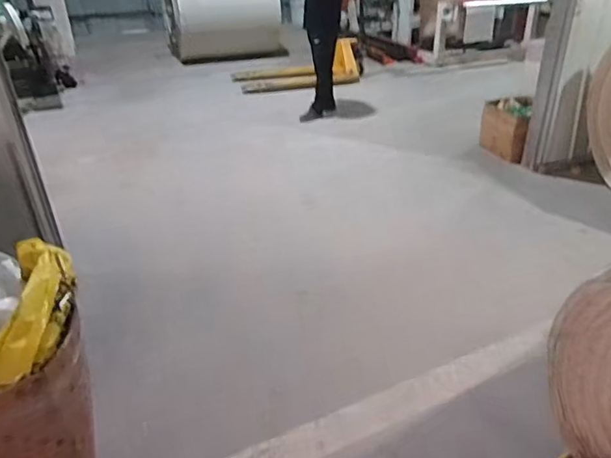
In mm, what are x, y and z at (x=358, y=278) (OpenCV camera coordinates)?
(246, 225, 2279)

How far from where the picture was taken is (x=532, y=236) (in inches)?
101.36

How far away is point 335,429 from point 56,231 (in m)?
1.42

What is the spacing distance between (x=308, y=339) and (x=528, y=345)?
2.820 ft

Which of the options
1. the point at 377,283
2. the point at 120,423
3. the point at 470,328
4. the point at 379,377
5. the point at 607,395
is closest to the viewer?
the point at 607,395

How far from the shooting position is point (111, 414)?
1.64 m

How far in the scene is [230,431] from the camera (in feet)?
5.62

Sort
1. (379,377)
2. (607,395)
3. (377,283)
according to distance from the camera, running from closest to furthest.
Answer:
1. (607,395)
2. (379,377)
3. (377,283)

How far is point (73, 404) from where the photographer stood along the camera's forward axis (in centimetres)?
147.7

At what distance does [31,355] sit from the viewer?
4.414 ft

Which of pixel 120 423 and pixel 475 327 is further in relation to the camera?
pixel 475 327

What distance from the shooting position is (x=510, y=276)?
2.20 metres

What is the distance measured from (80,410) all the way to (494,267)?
176.8cm

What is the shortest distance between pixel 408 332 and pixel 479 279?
49.6 cm

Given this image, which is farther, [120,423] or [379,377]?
[379,377]

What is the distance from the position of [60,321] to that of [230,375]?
593mm

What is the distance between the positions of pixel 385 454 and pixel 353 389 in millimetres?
240

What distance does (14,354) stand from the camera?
1.33m

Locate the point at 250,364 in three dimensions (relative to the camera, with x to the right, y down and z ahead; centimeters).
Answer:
(-19.2, 48.5, 180.9)

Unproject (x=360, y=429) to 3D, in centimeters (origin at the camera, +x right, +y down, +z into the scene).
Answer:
(18.9, 67.6, 168.6)

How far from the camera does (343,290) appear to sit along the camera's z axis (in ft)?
7.26

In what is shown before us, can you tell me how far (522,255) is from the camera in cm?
231.3
